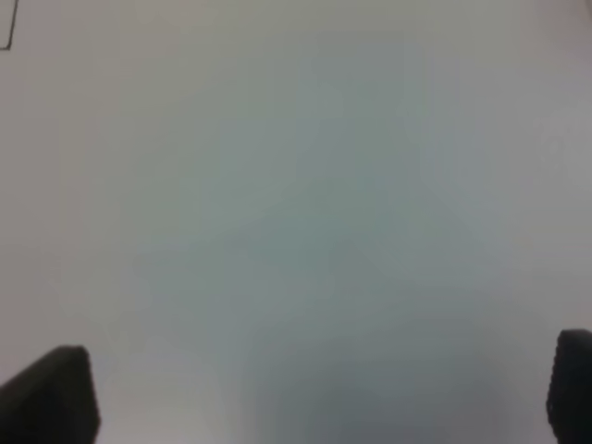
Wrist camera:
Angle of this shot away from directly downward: 24 degrees
